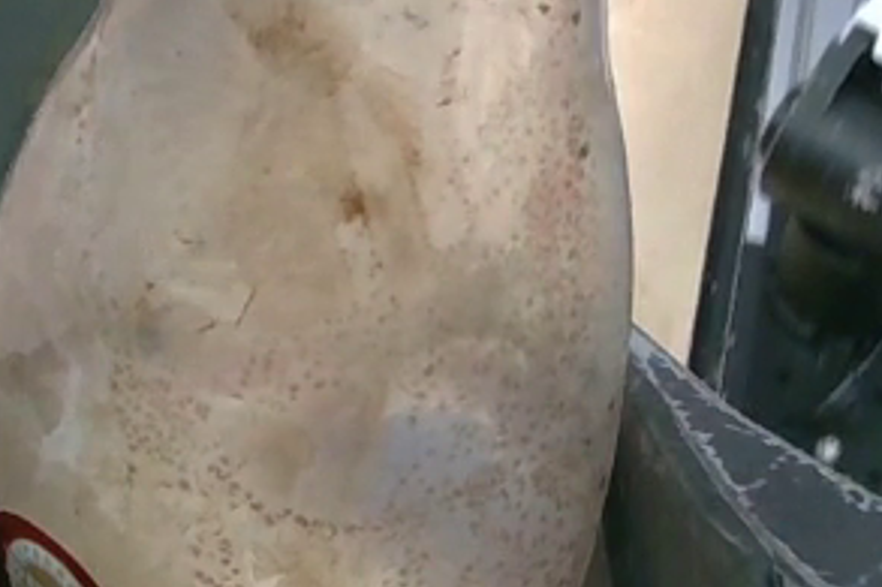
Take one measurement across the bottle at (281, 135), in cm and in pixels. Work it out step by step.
True span ≈ 4.6 cm
Endpoints: (43, 104), (625, 181)
Apparent span = √((625 - 43)² + (181 - 104)²) = 587 px
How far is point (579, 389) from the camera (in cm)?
10.4
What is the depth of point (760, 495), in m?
0.09
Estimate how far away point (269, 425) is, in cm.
9.2
